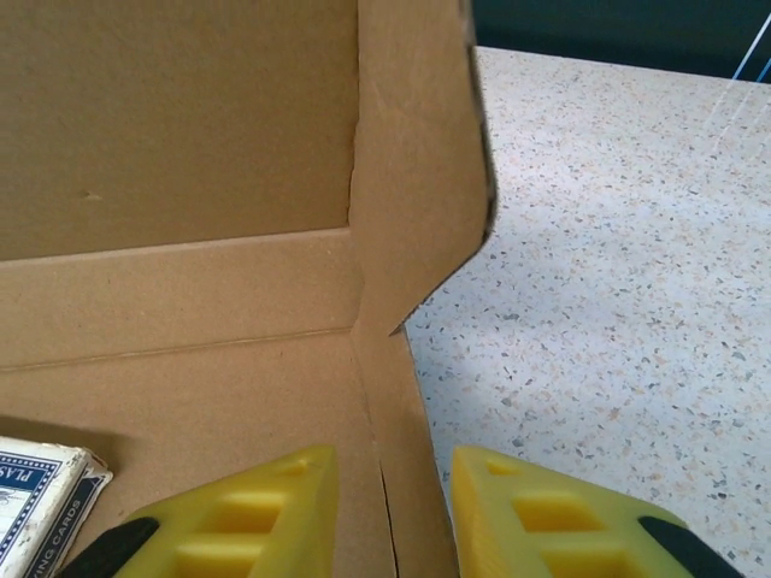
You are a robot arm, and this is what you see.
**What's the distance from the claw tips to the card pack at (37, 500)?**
12.7 centimetres

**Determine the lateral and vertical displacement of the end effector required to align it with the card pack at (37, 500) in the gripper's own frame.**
left: 11.1 centimetres, down: 5.1 centimetres

